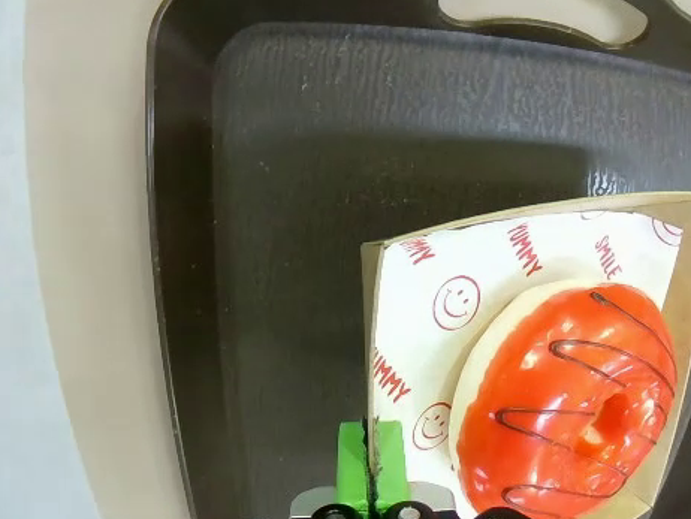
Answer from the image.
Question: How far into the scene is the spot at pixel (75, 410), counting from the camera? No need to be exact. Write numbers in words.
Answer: ten inches

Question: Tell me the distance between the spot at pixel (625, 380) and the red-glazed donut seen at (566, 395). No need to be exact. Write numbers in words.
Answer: one inch

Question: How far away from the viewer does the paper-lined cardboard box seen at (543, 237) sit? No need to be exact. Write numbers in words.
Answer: six inches

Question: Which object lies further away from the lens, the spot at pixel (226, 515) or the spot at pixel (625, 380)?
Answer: the spot at pixel (226, 515)

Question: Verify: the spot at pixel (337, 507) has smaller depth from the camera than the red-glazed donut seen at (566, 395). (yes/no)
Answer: yes

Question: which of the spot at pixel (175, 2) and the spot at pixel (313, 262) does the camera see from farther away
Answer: the spot at pixel (313, 262)

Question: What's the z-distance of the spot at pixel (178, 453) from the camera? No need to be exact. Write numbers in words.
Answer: ten inches

